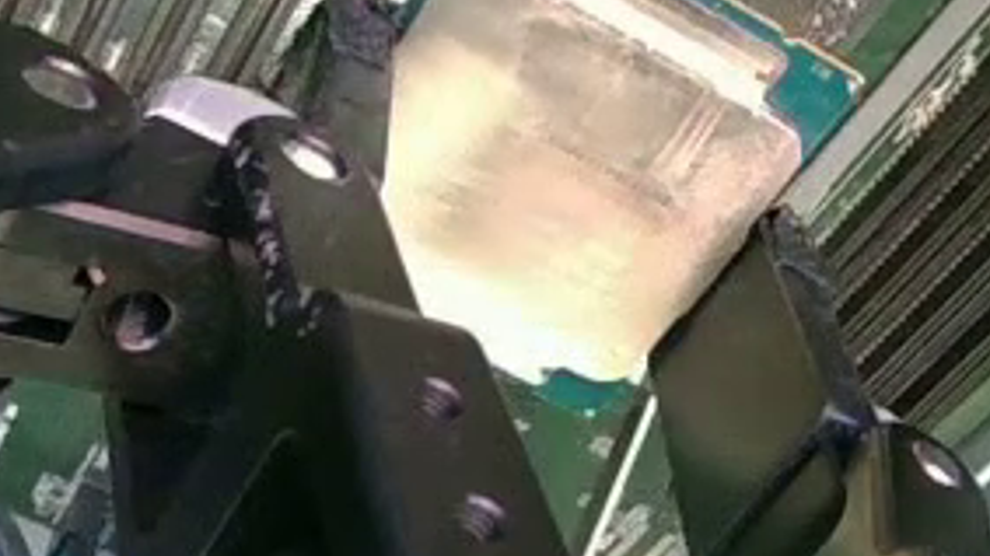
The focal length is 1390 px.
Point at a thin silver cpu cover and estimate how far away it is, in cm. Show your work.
Position in the image: (592, 145)
Opposite edges: (398, 69), (726, 256)
Size in the image = √((726 - 398)² + (256 - 69)²) = 378 px
True size ≈ 4.1 cm
Depth = focal length × true size / size in the image = 1390 × 4.1 / 378 = 15.1 cm
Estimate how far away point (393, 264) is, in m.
0.10
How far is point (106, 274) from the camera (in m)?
0.10
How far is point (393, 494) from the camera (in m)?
0.08
